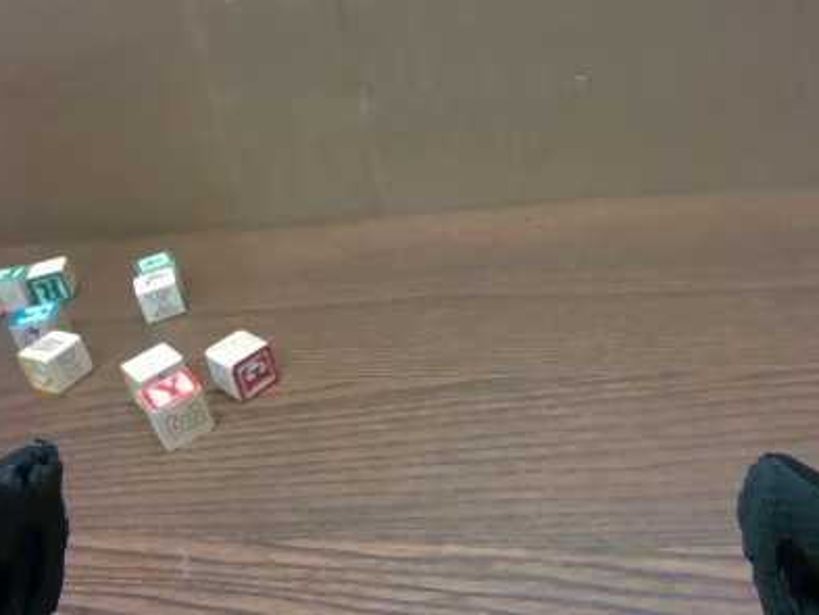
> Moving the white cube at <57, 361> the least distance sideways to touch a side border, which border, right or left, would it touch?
left
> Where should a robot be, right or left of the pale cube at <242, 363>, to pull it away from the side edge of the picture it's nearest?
right
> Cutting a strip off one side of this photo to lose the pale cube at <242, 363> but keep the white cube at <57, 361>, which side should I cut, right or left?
right
